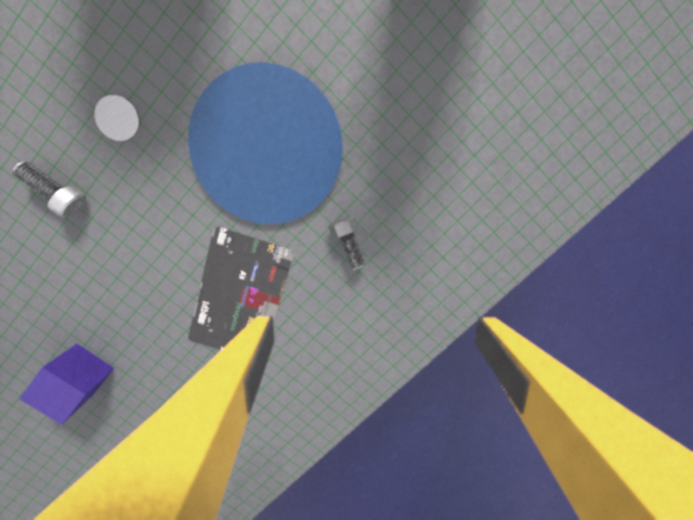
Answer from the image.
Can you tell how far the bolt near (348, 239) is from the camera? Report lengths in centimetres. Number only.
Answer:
22.3
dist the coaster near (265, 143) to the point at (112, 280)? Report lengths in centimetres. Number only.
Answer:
14.0
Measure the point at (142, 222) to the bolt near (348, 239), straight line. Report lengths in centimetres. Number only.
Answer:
13.3
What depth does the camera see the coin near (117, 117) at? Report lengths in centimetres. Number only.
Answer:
21.2
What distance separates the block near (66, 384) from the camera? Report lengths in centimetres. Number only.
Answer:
22.7
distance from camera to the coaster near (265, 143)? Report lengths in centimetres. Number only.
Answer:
21.4
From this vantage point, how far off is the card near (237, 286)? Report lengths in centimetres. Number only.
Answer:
24.2
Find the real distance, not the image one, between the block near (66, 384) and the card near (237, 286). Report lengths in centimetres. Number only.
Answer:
12.1
